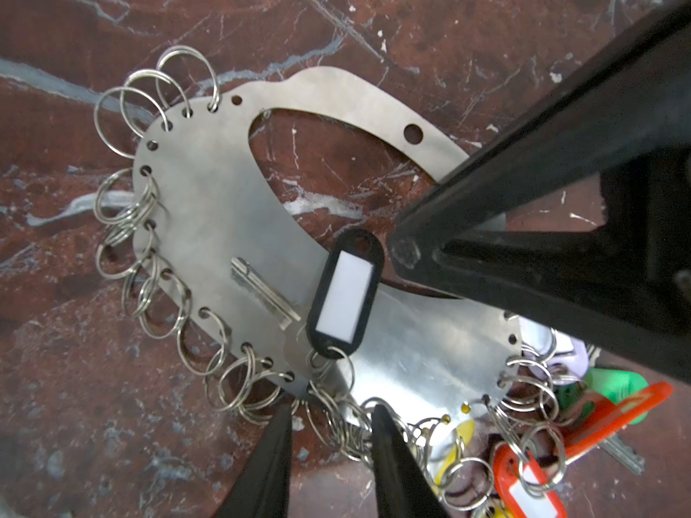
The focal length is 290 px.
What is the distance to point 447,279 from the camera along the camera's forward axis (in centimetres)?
8.6

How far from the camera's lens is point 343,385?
4.54 inches

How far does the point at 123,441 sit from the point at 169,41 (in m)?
0.147

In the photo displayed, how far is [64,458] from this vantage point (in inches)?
3.99

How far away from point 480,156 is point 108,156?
0.132 m

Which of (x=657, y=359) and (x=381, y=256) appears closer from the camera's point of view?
(x=657, y=359)

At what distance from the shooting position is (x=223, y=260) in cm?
11.3

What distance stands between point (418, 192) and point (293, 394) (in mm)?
96

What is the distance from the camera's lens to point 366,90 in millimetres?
126

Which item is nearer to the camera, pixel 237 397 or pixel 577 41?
pixel 237 397

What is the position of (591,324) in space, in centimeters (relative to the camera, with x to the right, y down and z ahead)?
(5.7, 1.4, 7.1)

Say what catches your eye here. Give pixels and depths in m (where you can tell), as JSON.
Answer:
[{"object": "black tag", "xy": [344, 292], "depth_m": 0.110}, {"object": "split rings", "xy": [160, 292]}, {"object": "keyring", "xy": [205, 215]}, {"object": "silver key", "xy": [264, 292], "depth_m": 0.114}]

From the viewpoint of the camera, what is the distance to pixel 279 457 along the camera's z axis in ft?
0.243

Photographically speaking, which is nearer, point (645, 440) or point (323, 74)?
point (323, 74)

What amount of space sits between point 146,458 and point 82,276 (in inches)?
2.70

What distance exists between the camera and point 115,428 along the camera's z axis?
0.105 metres

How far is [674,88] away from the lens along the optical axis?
47mm

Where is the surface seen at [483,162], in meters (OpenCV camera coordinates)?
(0.038, -0.025, 0.082)
